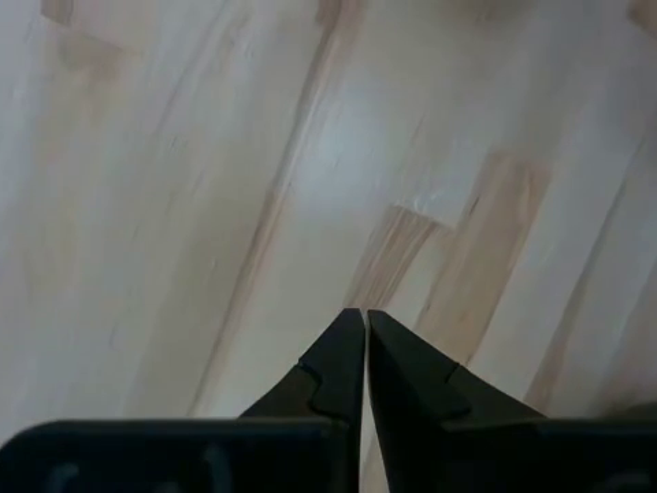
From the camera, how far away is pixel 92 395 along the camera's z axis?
0.22 metres

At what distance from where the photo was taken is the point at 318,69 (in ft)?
0.70

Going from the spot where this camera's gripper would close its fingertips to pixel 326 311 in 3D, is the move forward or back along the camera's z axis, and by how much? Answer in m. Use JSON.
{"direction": "forward", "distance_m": 0.125}

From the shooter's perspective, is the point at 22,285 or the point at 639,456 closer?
the point at 639,456

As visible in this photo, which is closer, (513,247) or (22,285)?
(22,285)

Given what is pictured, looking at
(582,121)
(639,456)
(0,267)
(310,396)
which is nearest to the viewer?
(639,456)

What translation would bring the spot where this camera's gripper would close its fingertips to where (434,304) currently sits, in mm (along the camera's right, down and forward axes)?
(50, 12, 137)

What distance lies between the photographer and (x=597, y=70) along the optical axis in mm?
243

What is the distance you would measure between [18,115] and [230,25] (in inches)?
4.03

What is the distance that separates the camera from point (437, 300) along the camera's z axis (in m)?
0.25

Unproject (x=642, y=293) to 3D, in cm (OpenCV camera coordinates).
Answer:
(19.4, 2.9, 27.3)

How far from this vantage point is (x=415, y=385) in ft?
0.22

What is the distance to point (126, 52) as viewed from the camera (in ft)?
0.65

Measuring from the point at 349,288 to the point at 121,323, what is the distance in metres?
0.12

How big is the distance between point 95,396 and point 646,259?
1.058 ft

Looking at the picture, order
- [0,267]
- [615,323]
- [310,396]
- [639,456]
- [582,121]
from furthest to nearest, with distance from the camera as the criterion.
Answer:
[615,323] > [582,121] > [0,267] > [310,396] > [639,456]

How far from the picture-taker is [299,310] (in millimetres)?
231

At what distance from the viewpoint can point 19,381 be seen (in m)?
0.21

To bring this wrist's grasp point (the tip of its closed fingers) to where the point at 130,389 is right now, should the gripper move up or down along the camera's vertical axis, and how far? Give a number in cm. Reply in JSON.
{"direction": "down", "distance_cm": 5.2}

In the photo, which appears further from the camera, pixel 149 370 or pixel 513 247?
pixel 513 247

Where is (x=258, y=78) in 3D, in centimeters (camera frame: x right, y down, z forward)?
(-3.3, -7.9, 21.0)

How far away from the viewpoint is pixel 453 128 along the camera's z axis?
0.23m

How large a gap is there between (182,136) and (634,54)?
9.75 inches

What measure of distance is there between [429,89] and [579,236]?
0.407ft

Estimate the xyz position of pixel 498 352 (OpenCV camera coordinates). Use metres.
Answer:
(0.100, 0.062, 0.259)

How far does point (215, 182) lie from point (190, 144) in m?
0.02

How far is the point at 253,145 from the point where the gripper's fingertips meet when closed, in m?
0.13
